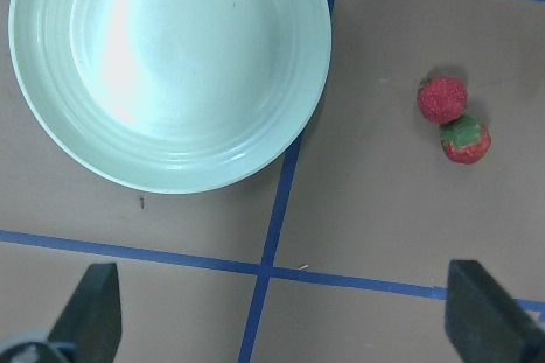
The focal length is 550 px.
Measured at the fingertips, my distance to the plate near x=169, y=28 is 9.2in.
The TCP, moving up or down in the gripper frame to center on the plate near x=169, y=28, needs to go 2.8in up.
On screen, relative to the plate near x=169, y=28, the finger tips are lower.
